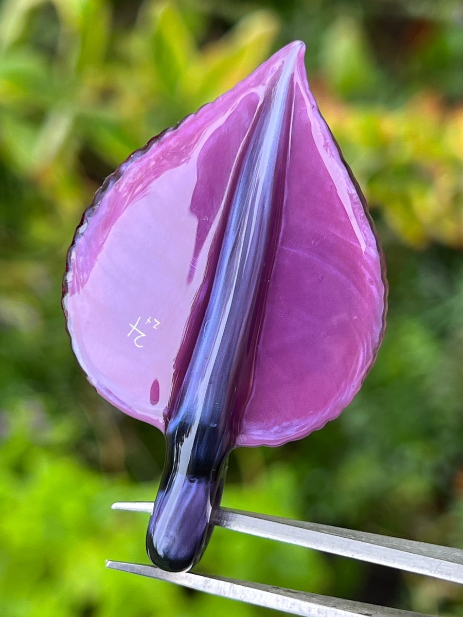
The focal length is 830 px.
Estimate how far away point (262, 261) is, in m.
0.10
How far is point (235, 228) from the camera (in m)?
0.10
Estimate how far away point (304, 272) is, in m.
0.10
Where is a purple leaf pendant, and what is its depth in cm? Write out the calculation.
Position in the image: (226, 290)
Edges: (170, 567), (281, 49)
Size in the image = sqrt((281 - 170)^2 + (567 - 49)^2) = 530 px
Real size: about 6.1 cm
Distance from the camera = focal length * real size / size in the image = 830 * 6.1 / 530 = 9.6 cm
